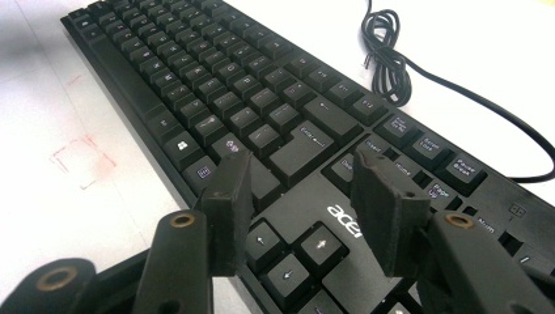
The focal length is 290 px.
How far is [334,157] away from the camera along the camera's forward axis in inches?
5.97

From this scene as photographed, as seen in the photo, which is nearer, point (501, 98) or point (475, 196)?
point (475, 196)

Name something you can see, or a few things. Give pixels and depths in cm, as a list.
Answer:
- logo [343,219]: 13.3 cm
- arrow keys [288,274]: 11.8 cm

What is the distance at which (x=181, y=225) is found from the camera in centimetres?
6.9

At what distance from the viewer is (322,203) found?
13.8 cm

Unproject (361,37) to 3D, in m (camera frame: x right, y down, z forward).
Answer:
(0.075, -0.105, 0.250)

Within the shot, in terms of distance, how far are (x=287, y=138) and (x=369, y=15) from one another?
0.564 ft

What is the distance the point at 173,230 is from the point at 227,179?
0.021 metres

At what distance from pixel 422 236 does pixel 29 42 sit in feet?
1.193

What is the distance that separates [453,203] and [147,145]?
0.168m

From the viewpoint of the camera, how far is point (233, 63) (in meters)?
0.200

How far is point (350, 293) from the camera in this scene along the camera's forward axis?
11.5 centimetres

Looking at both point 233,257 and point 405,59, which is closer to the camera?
point 233,257

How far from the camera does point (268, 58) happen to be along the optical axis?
208mm

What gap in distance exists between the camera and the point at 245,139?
0.535ft

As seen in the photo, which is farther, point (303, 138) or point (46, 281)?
point (303, 138)

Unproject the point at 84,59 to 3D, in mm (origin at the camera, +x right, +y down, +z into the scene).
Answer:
(-172, -86, 251)

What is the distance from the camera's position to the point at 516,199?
132 mm
